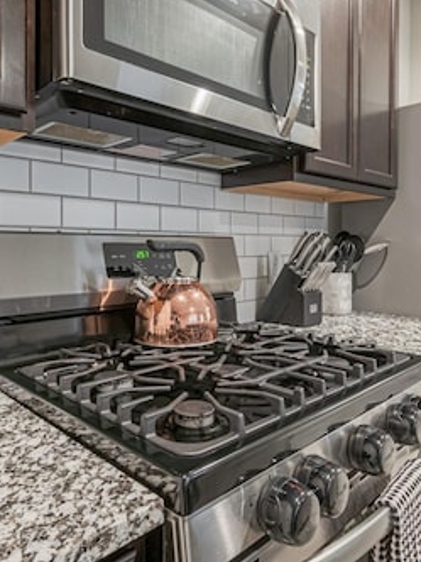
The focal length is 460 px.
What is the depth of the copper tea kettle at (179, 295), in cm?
113.4
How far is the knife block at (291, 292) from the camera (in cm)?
159.7
